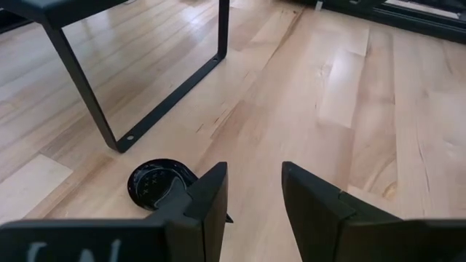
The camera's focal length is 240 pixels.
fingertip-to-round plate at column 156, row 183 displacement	7.7 cm left; 5.3 cm down; 7.8 cm forward
